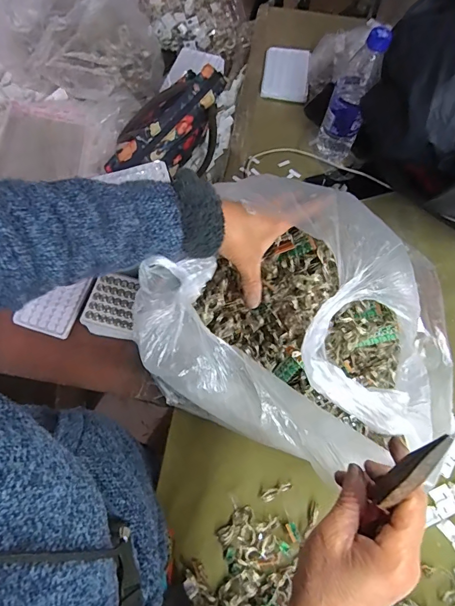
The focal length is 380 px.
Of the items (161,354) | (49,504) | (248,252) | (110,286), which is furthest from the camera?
(110,286)

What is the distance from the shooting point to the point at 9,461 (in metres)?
0.198

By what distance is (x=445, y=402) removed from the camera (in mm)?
424

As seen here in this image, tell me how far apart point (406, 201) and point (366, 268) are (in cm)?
44.0

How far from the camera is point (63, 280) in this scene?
0.357 meters

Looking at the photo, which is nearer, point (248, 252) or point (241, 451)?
point (248, 252)

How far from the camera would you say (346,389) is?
280 mm

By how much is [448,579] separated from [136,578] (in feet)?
1.335

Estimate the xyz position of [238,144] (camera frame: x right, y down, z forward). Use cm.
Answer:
(2.1, -30.2, 72.7)

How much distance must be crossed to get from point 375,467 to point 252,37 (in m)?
0.922

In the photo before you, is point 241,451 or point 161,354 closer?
point 161,354

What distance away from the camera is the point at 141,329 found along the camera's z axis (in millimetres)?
339

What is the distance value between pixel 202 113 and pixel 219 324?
0.375m

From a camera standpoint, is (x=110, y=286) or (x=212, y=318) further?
(x=110, y=286)

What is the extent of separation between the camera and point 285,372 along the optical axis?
1.574 ft

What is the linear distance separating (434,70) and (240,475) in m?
0.579

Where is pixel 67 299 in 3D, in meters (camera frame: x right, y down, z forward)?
(-0.263, -0.005, 0.631)

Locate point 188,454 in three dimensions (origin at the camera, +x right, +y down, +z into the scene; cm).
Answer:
(-5.5, 21.2, 53.7)

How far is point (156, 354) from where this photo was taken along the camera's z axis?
331 mm

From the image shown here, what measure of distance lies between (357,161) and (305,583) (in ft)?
2.181

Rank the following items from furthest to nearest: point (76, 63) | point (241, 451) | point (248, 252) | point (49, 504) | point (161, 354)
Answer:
point (76, 63), point (241, 451), point (248, 252), point (161, 354), point (49, 504)

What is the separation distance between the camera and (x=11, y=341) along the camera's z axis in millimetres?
620

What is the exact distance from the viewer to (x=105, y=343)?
0.617 metres
